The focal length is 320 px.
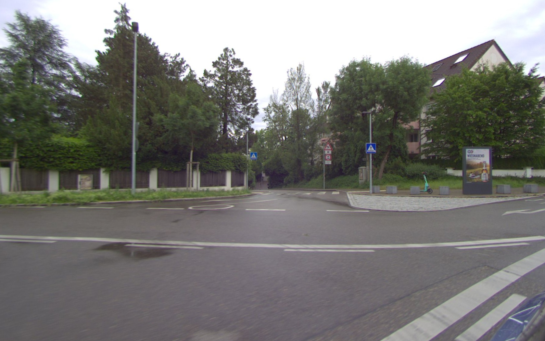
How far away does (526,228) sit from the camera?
757 centimetres

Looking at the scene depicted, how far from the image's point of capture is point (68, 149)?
752 inches

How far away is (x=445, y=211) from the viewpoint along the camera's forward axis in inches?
424

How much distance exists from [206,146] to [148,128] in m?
6.16

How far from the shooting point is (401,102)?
24.2 meters

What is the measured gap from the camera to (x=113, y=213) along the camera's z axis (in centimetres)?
1044

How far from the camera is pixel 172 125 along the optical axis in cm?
1744

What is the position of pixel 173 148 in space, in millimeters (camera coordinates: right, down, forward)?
(-6675, -1418, 21317)

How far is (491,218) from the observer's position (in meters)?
9.19

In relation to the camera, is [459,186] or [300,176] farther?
[300,176]

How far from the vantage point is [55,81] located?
94.3 feet

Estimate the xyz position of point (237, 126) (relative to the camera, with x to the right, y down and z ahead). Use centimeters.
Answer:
(-328, -395, 2991)

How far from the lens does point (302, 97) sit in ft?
152

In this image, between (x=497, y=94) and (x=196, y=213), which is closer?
(x=196, y=213)

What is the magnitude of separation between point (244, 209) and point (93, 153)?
13217 mm

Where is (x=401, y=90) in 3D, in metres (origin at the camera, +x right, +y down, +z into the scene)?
(9.64, -5.80, 24.42)

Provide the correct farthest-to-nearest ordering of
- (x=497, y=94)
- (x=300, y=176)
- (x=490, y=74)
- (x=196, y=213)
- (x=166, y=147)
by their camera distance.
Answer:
(x=300, y=176) → (x=490, y=74) → (x=497, y=94) → (x=166, y=147) → (x=196, y=213)

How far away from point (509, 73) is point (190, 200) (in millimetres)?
26049

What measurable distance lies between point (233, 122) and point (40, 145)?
45.1ft

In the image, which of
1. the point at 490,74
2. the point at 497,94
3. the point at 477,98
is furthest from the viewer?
the point at 477,98

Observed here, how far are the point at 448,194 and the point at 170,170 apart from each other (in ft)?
56.9

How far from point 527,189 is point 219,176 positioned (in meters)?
19.1

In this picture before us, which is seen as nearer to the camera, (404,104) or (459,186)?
(459,186)
